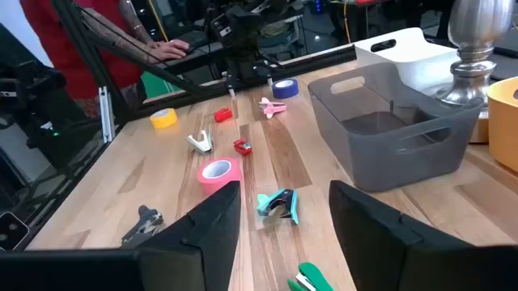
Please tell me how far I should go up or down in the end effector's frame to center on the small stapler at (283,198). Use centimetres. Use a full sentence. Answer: Looking through the wrist camera, the vertical separation between the gripper's forward line and the small stapler at (283,198) is 10.9 centimeters down.
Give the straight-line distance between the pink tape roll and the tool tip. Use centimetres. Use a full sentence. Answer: From the end effector fingertips to the pink tape roll it is 28.5 centimeters.
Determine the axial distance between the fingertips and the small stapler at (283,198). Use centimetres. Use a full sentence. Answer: The fingertips would draw even with the small stapler at (283,198) after a forward move of 16.9 centimeters.
